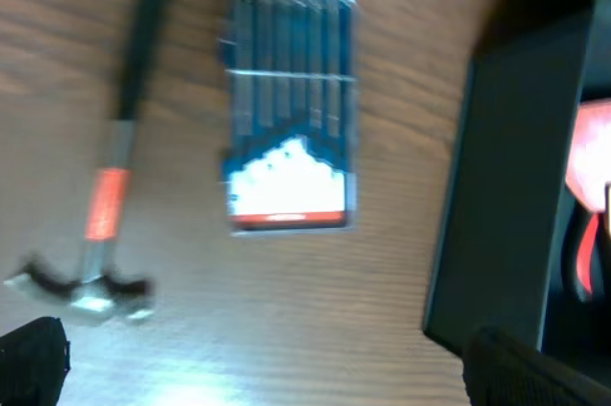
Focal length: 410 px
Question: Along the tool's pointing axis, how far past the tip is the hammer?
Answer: 3.5 inches.

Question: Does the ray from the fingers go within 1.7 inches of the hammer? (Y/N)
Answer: N.

